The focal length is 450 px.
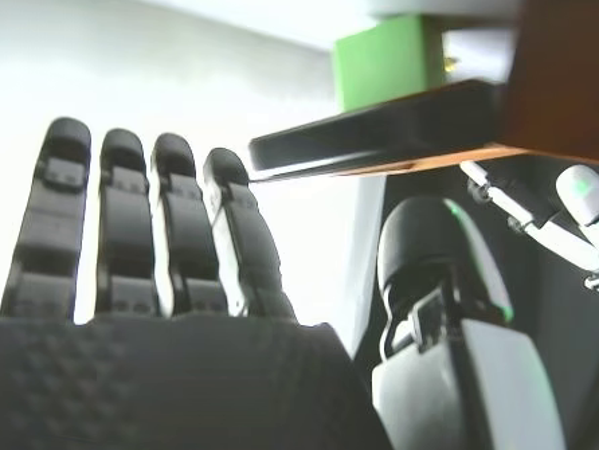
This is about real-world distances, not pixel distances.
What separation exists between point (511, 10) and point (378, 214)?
55.2cm

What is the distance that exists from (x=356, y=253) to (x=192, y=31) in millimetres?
469

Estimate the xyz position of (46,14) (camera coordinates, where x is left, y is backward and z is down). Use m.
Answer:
(0.203, -0.364, -0.168)

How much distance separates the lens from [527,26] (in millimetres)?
194

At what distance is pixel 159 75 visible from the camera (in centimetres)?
43.5

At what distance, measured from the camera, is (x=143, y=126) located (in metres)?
0.440

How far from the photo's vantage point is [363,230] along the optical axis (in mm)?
786

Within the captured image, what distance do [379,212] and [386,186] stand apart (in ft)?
0.156

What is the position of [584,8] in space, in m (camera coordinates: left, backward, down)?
(-0.110, -0.183, -0.083)

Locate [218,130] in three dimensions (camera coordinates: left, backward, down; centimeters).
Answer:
(9.0, -50.2, -10.2)

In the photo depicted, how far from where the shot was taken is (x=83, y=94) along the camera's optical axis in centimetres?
39.8

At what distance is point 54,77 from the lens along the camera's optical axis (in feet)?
1.247

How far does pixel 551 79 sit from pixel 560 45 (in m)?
0.013

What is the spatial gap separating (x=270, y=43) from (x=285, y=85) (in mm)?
52

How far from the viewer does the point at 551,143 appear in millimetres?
190

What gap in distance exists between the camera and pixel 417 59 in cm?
30.0

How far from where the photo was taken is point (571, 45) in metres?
0.186
